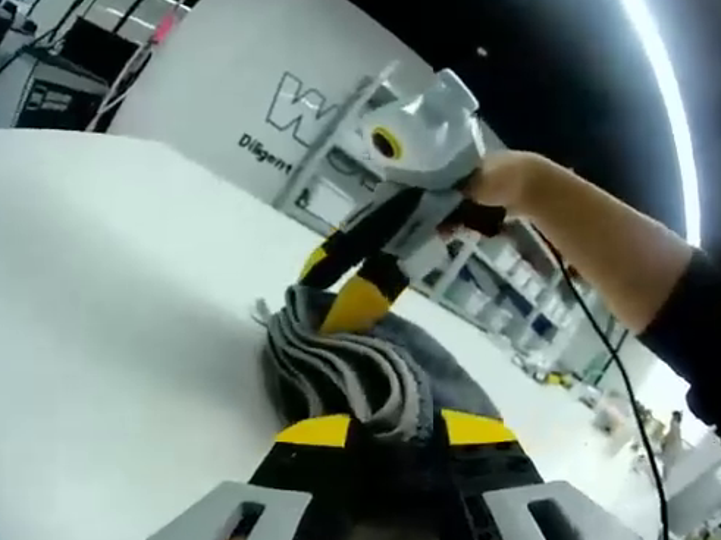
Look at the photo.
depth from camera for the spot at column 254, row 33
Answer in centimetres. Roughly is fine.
195

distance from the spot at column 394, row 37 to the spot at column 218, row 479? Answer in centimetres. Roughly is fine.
330

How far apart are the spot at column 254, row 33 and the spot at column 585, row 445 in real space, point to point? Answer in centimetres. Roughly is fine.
313

